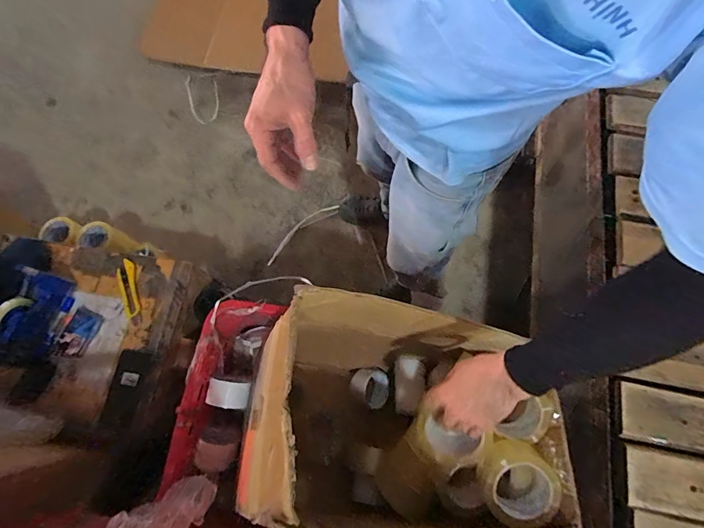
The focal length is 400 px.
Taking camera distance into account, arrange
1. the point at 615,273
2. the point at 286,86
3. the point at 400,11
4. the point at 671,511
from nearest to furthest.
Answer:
the point at 400,11
the point at 286,86
the point at 671,511
the point at 615,273

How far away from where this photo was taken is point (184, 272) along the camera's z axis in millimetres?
912

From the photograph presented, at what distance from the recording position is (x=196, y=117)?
1510mm

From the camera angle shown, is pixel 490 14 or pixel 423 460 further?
pixel 423 460

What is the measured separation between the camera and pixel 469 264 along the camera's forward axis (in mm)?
1319

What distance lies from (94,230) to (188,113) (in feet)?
2.20

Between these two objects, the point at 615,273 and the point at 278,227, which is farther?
the point at 278,227

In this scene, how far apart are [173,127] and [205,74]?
0.24 metres

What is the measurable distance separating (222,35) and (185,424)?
143.7 cm

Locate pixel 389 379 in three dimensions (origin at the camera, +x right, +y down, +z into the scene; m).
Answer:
(0.084, 0.255, 0.899)

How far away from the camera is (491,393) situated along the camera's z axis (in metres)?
0.50

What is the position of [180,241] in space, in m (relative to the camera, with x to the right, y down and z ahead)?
(-0.586, -0.080, 1.349)

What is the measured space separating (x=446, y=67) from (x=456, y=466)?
0.57m

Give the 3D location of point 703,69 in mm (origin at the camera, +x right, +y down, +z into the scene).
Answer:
(167, -93, 185)

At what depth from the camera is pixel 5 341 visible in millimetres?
796

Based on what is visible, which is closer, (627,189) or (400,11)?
(400,11)

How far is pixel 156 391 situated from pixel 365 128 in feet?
2.29

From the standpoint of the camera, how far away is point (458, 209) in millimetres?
579

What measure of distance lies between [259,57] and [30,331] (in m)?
1.31

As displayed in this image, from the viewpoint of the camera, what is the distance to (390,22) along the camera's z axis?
0.34 metres

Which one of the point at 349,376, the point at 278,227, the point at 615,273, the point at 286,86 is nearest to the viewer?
the point at 286,86

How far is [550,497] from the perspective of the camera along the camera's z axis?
562 millimetres

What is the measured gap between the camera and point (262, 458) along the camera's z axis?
55.7 centimetres
